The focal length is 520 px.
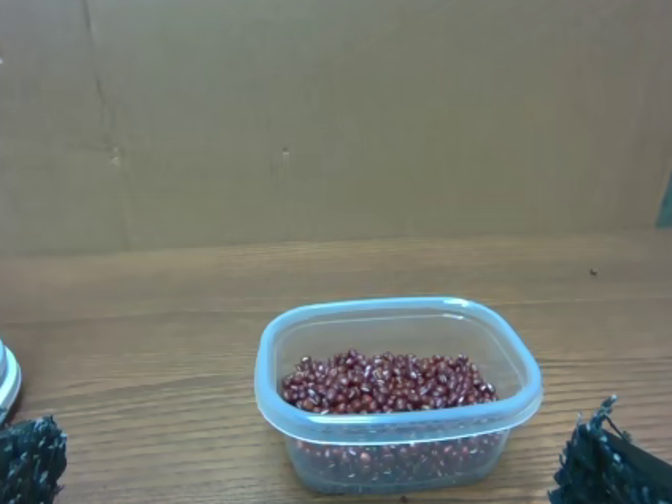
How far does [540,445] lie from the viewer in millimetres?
332

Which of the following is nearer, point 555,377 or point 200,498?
point 200,498

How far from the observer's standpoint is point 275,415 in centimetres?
26.2

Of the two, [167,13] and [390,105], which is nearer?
[167,13]

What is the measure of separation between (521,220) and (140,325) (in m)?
0.461

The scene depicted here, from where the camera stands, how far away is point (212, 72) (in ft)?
1.788

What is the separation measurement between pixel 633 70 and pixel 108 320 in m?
0.614

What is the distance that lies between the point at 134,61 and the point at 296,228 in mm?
253

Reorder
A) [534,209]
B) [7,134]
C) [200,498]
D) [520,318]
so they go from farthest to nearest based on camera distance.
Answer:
1. [534,209]
2. [7,134]
3. [520,318]
4. [200,498]

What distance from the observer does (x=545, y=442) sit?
0.335 m

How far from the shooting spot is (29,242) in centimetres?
60.3

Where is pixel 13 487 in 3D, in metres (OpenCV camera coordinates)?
(-0.051, 0.037, 0.078)

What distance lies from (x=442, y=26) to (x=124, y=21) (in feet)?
1.073

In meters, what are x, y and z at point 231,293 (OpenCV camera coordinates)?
(-0.106, 0.042, 0.518)

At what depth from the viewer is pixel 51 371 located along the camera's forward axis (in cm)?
40.3

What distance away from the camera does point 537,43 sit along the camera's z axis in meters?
0.563

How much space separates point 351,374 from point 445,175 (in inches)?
13.91

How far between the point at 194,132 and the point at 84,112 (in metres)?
0.118

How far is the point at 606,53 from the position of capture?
0.575 metres

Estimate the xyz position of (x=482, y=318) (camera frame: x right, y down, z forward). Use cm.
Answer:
(9.6, 4.4, 34.2)

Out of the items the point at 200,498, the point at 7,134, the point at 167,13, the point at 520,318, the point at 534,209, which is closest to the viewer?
the point at 200,498

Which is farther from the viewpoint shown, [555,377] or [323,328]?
[555,377]

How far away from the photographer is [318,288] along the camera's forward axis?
0.523 meters
